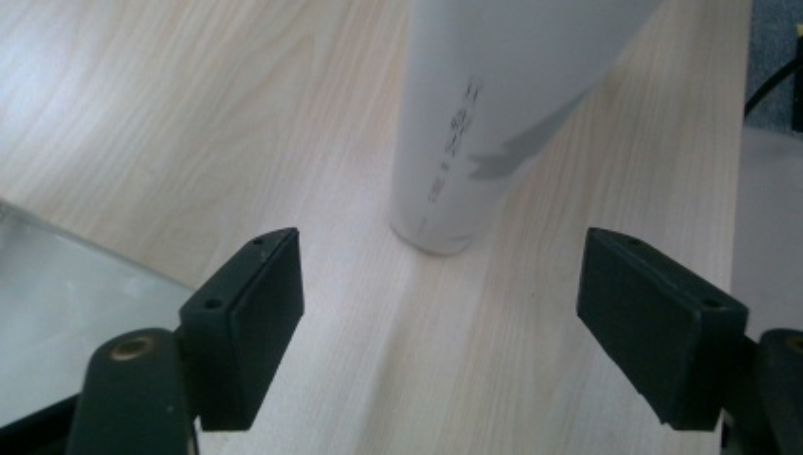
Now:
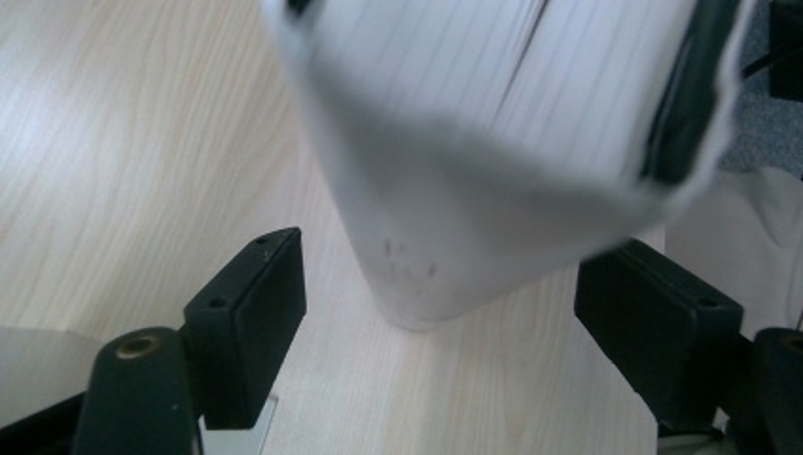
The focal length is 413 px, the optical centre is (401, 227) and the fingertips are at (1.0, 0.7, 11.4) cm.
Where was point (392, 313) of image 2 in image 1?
[408, 229]
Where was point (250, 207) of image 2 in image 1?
[250, 100]
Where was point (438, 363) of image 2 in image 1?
[456, 296]
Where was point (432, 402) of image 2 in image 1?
[446, 341]
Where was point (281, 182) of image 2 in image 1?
[290, 77]
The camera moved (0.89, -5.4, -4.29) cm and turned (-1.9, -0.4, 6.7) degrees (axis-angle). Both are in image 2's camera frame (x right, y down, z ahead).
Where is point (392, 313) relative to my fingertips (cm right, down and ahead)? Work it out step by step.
Match in image 1: (408, 229)
Lens distortion: small
Corrected for the turn = (408, 229) rotated by (1.9, 0.4, -6.7) degrees = (410, 214)
Parallax in y = 214 - 313 = -99 px
Pixels from centre = 214 - 227 = -13 px
Depth = (focal length · move down - pixels from centre · move ahead) / parallax = (413 · (-5.4) - (-13) · (-4.29)) / (-99) = (-2230.2 - 55.77) / (-99) = -2285.97 / (-99) = 23.1 cm
Right of the camera = (x - centre x) · depth / focal length = (392 - 401) · 23.1 / 413 = -0.5 cm
Down from the camera = (y - centre y) · depth / focal length = (313 - 227) · 23.1 / 413 = 4.8 cm
From the fingertips = (right, down, depth) - fingertips = (-0.5, 4.8, 23.1) - (1.0, 0.7, 11.4) = (-1.5, 4.1, 11.7) cm
Between the fingers? no
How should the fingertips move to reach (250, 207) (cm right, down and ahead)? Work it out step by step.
Match in image 1: (250, 100)
Lens distortion: small
Corrected for the turn = (250, 100) rotated by (1.9, 0.4, -6.7) degrees = (237, 104)
Parallax in y = 104 - 207 = -103 px
Pixels from centre = 104 - 227 = -123 px
Depth = (focal length · move down - pixels from centre · move ahead) / parallax = (413 · (-5.4) - (-123) · (-4.29)) / (-103) = (-2230.2 - 527.67) / (-103) = -2757.87 / (-103) = 26.8 cm
Right of the camera = (x - centre x) · depth / focal length = (250 - 401) · 26.8 / 413 = -9.8 cm
Down from the camera = (y - centre y) · depth / focal length = (207 - 227) · 26.8 / 413 = -1.3 cm
From the fingertips = (right, down, depth) - fingertips = (-9.8, -1.3, 26.8) - (1.0, 0.7, 11.4) = (-10.8, -2.0, 15.4) cm
Between the fingers? no
